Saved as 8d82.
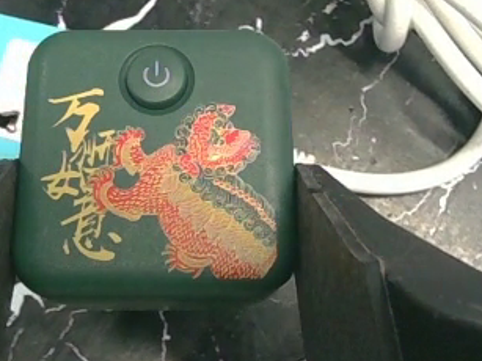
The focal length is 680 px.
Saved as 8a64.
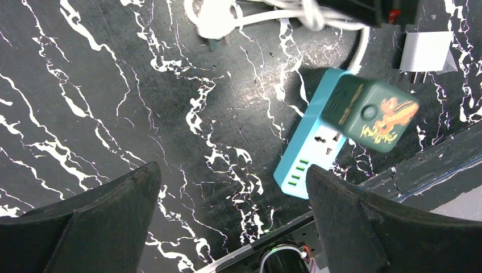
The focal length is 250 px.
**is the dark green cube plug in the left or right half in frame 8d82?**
Left

